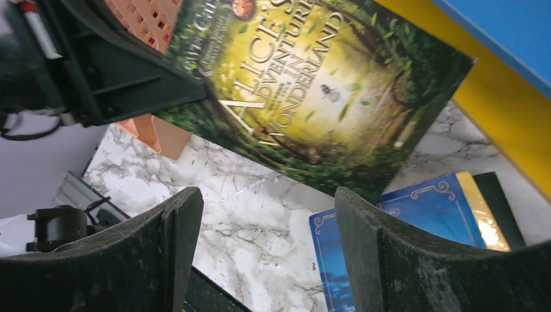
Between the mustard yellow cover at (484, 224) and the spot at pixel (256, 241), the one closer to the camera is the mustard yellow cover at (484, 224).
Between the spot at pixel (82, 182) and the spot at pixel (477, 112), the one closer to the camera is the spot at pixel (477, 112).
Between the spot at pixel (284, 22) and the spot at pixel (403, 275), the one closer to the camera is the spot at pixel (403, 275).
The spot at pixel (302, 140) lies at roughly 9 inches from the camera.
